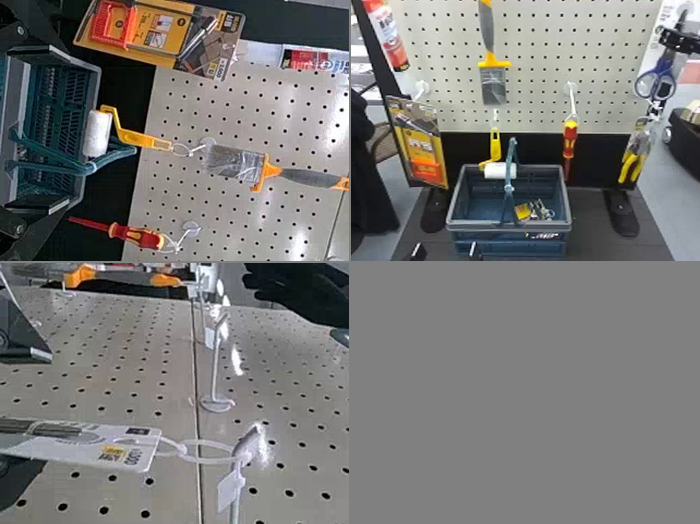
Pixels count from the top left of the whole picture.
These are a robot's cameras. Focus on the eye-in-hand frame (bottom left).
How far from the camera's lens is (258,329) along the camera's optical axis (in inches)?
20.98

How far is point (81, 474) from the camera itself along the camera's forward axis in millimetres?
223

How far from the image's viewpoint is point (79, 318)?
0.503m

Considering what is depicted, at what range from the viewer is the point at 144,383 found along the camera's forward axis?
34.4cm

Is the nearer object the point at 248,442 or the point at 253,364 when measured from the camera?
the point at 248,442

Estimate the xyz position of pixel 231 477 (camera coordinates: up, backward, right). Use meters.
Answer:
(-0.038, -0.132, 0.026)

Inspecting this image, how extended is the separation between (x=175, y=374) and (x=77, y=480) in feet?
0.628

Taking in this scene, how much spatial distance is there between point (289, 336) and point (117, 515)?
441 millimetres

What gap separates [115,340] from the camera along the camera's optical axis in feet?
1.445

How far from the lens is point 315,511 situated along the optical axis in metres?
0.214

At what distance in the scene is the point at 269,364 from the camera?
41.4 centimetres

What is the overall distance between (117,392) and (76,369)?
0.072 meters

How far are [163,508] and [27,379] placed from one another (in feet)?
0.735

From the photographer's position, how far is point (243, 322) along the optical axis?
560 millimetres

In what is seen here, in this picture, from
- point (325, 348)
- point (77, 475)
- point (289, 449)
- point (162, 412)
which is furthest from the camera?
point (325, 348)

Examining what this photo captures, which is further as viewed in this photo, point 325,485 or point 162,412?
point 162,412

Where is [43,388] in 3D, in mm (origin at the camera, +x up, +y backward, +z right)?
(5, -317, -143)
